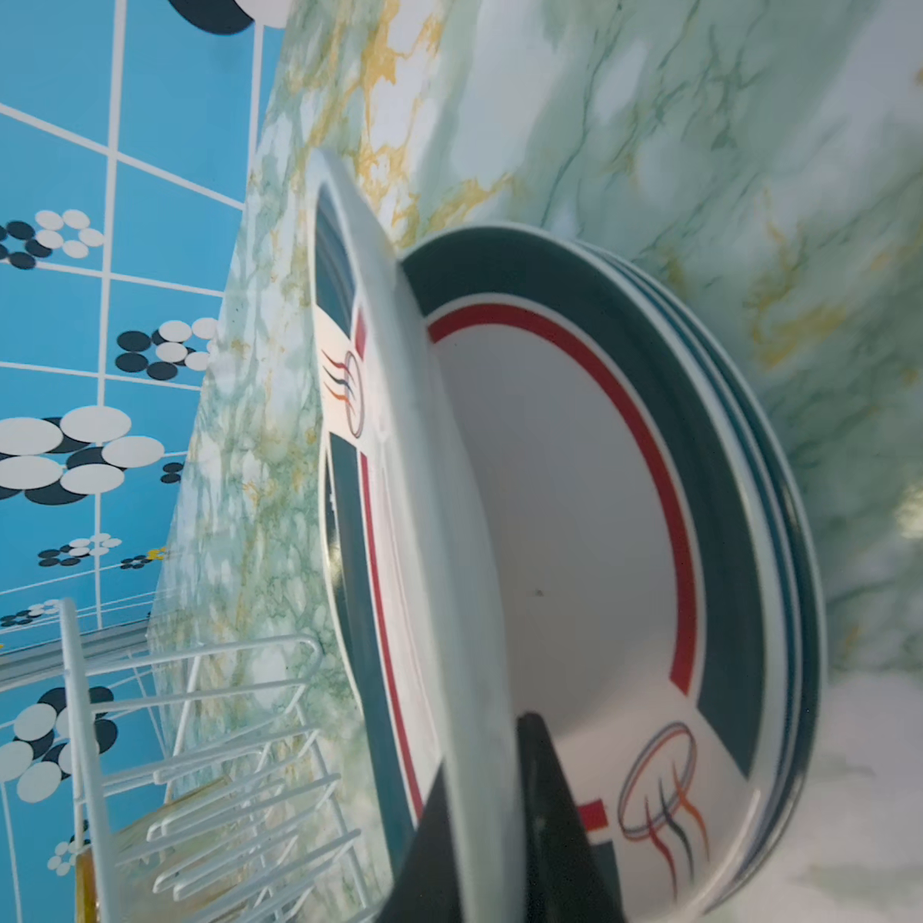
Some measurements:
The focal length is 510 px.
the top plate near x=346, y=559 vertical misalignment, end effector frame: down by 3.1 cm
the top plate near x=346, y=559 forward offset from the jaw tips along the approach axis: 9.0 cm
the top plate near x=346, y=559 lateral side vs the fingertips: left
